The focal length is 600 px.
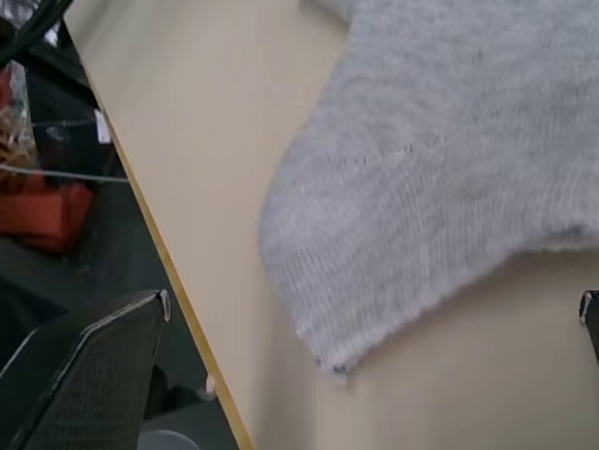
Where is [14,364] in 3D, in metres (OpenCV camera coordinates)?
(-0.032, 0.016, 0.071)

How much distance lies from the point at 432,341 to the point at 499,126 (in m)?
0.04

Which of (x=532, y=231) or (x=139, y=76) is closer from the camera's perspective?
(x=532, y=231)

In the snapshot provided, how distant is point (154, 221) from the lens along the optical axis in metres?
0.19

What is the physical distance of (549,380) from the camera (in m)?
0.10

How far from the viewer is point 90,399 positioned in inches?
2.88

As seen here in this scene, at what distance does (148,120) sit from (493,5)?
133mm

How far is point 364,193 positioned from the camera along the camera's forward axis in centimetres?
12.1

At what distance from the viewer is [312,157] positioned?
13.2 centimetres

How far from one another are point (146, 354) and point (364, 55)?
79 mm

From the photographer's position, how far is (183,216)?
0.18 meters

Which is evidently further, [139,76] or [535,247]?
[139,76]

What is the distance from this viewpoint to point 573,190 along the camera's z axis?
93 millimetres

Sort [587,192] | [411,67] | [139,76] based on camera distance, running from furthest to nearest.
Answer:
[139,76] > [411,67] > [587,192]

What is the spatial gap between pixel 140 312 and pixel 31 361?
25 mm

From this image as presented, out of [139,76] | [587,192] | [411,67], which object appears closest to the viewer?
[587,192]

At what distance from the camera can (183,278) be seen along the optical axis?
166 mm

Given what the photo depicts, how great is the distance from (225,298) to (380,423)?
5.6 cm

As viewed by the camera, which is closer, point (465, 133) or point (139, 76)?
point (465, 133)

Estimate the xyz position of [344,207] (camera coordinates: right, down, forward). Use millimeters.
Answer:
(9, -3, 122)

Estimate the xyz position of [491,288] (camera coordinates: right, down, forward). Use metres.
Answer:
(0.035, 0.011, 0.105)

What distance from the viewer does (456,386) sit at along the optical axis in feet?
0.34
